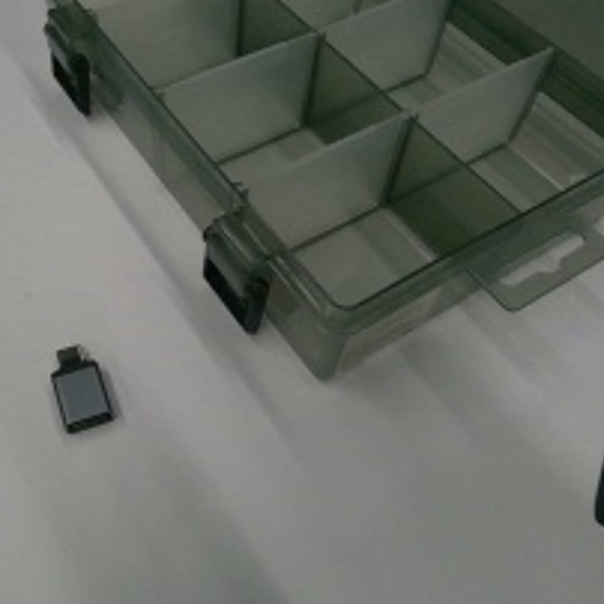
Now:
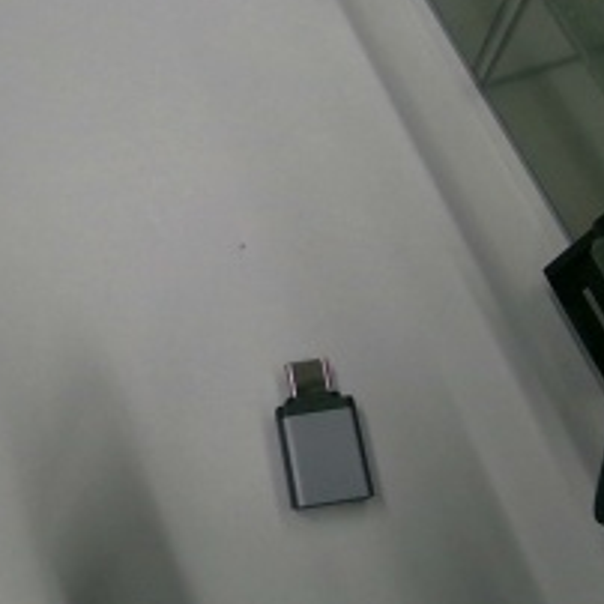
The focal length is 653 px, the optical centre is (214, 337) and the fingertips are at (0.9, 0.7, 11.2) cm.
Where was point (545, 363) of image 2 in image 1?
[214, 327]
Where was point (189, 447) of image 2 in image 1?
[0, 408]
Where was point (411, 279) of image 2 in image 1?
[131, 295]
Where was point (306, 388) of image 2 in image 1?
[68, 361]
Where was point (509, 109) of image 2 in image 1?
[179, 195]
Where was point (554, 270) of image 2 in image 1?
[206, 272]
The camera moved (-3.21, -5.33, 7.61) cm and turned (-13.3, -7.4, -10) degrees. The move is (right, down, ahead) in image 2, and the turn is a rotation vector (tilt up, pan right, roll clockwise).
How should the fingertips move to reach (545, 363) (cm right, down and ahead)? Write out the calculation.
Same point in image 1: (214, 327)
Lens distortion: small
Corrected for the turn = (214, 327) rotated by (13.3, 7.4, 10) degrees = (316, 180)
Shift in x = 316 - 545 = -229 px
Pixels from centre = 316 - 214 = 102 px
Depth = (focal length · move right - pixels from centre · move ahead) / shift = (653 · (-3.21) - 102 · 7.61) / (-229) = (-2096.13 - 776.22) / (-229) = -2872.35 / (-229) = 12.5 cm
Right of the camera = (x - centre x) · depth / focal length = (545 - 214) · 12.5 / 653 = 6.3 cm
Down from the camera = (y - centre y) · depth / focal length = (363 - 337) · 12.5 / 653 = 0.5 cm
Offset = (right, down, depth) - fingertips = (6.3, 0.5, 12.5) - (0.9, 0.7, 11.2) = (5.4, -0.2, 1.3) cm
Between the fingers? no
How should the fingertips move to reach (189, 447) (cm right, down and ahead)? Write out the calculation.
Same point in image 1: (0, 408)
Lens distortion: small
Corrected for the turn = (0, 408) rotated by (13.3, 7.4, 10) degrees = (93, 226)
Shift in y = 226 - 447 = -221 px
Pixels from centre = 226 - 337 = -111 px
Depth = (focal length · move down - pixels from centre · move ahead) / shift = (653 · (-5.33) - (-111) · 7.61) / (-221) = (-3480.49 - (-844.71)) / (-221) = -2635.78 / (-221) = 11.9 cm
Right of the camera = (x - centre x) · depth / focal length = (189 - 214) · 11.9 / 653 = -0.5 cm
Down from the camera = (y - centre y) · depth / focal length = (447 - 337) · 11.9 / 653 = 2.0 cm
Offset = (right, down, depth) - fingertips = (-0.5, 2.0, 11.9) - (0.9, 0.7, 11.2) = (-1.4, 1.3, 0.7) cm
Between the fingers? maybe
